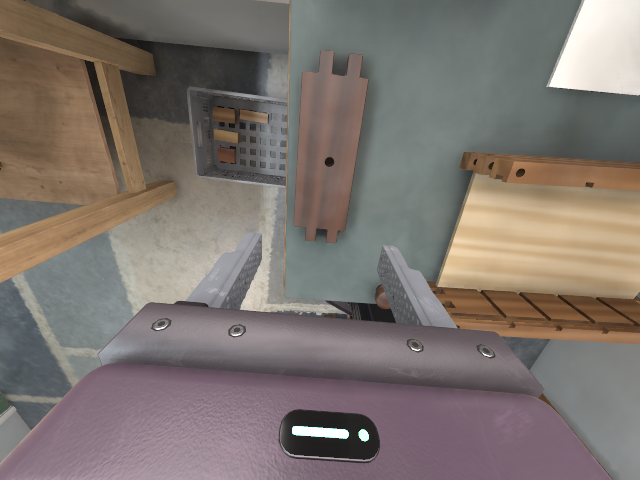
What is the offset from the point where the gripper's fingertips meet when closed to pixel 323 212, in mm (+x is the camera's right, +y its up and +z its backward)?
(3, 38, -96)

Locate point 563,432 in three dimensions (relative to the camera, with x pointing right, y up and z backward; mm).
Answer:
(51, -40, -51)

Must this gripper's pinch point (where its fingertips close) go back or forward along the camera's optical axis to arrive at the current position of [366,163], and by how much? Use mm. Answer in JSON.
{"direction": "forward", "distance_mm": 90}

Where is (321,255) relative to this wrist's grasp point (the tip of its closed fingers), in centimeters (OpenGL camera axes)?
(0.1, -1.1, -13.7)

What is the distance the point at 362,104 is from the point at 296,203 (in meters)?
0.111

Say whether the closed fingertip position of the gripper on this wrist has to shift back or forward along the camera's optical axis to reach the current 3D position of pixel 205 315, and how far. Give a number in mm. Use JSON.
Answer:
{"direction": "back", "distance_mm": 92}

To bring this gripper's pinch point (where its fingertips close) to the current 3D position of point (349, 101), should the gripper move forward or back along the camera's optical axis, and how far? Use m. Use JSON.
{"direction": "forward", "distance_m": 0.052}

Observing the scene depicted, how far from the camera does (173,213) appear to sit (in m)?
1.168

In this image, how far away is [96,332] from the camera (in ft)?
4.958

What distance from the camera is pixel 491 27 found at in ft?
0.672

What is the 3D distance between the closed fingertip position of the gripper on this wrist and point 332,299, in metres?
0.183

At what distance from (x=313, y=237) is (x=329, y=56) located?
0.546 ft

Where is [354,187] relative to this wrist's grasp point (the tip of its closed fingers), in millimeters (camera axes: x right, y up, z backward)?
(37, 65, -101)

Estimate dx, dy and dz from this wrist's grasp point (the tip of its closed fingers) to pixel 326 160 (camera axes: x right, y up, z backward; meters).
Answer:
(0.006, 0.090, -0.086)

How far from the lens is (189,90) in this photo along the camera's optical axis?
80.1cm

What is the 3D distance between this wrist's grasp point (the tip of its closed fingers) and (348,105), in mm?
141

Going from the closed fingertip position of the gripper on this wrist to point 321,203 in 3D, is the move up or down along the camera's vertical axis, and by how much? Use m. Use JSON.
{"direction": "up", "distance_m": 0.047}

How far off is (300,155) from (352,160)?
5.1 centimetres

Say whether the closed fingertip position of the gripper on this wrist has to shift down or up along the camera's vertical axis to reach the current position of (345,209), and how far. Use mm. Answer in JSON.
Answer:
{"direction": "up", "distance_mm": 41}

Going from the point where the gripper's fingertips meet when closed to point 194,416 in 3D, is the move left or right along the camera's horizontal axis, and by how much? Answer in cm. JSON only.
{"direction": "left", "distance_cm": 2.5}
